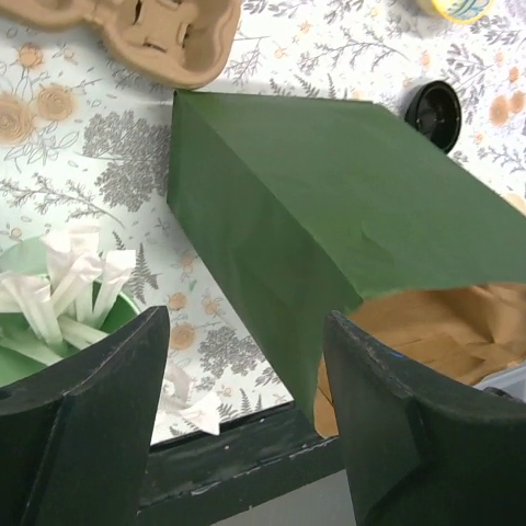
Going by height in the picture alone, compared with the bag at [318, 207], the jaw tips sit lower.
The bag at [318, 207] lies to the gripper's right.
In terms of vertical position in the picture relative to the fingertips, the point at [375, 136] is further up.
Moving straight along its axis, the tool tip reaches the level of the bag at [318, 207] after 10.4 cm.
